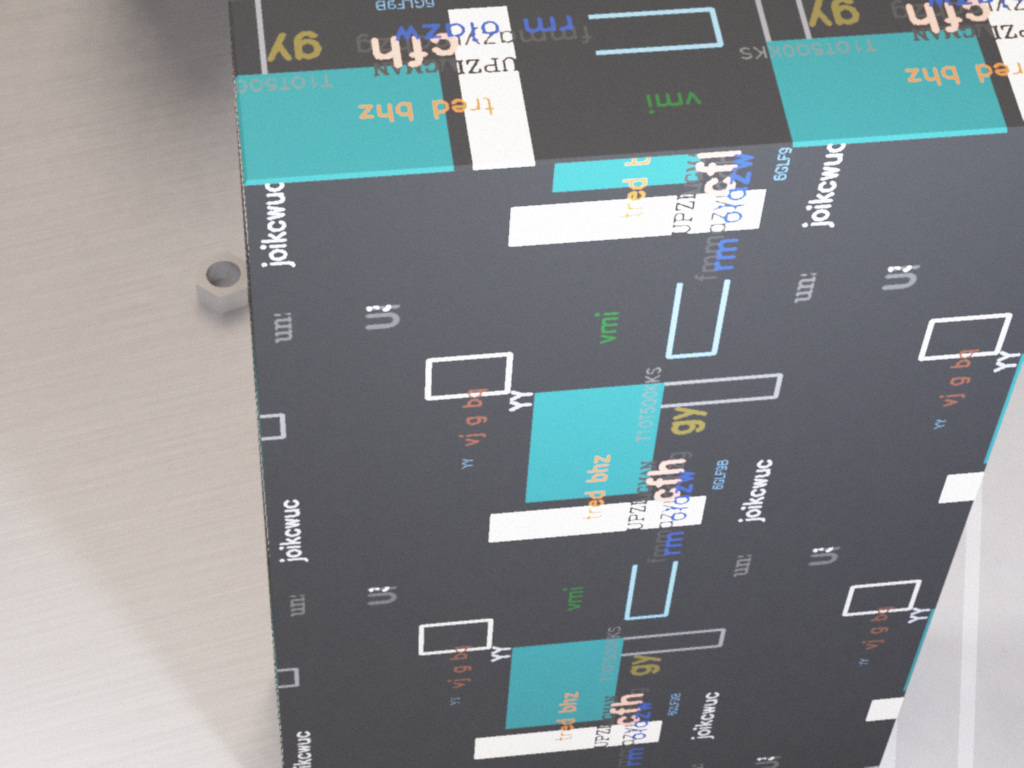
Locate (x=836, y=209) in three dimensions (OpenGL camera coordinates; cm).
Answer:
(7.6, 4.1, -56.5)

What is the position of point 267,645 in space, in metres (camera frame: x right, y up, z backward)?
(-0.083, -0.089, -0.823)

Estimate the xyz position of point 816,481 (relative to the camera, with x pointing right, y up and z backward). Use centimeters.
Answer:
(8.3, -2.6, -65.8)

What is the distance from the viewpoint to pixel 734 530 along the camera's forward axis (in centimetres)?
67.3

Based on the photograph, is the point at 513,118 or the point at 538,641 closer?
the point at 513,118

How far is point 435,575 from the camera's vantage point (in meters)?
0.671

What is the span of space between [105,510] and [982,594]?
0.309m

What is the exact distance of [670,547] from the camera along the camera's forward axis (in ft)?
2.217

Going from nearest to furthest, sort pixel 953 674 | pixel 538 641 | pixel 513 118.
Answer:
pixel 513 118 < pixel 538 641 < pixel 953 674

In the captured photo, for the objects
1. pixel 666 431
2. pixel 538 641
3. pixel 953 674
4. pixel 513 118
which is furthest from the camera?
pixel 953 674

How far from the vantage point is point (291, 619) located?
680 mm

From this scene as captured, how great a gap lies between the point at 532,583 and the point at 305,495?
83 mm

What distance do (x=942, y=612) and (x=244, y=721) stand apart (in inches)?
9.59

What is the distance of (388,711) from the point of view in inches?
28.76

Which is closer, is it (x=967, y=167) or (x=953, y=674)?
(x=967, y=167)

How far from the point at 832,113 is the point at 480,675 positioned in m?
0.240

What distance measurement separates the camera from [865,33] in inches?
22.27

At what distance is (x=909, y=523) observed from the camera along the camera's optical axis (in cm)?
68.2

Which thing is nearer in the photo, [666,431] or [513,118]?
[513,118]

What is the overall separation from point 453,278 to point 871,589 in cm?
20.4

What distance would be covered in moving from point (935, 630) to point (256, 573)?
0.773ft

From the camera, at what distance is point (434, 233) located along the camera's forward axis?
55.2cm

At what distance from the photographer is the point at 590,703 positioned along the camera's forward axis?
0.743 meters
